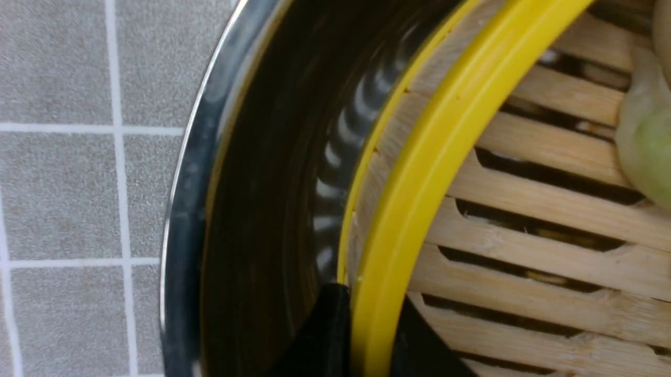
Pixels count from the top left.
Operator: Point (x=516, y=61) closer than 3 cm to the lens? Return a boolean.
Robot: False
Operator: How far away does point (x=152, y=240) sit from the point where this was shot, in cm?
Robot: About 17.4 cm.
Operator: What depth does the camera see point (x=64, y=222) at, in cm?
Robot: About 16.3 cm.
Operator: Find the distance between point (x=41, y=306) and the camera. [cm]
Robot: About 16.8 cm.
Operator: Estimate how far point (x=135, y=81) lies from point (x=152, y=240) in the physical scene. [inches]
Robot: About 2.2 in.
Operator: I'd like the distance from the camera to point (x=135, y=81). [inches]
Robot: About 6.4 in.
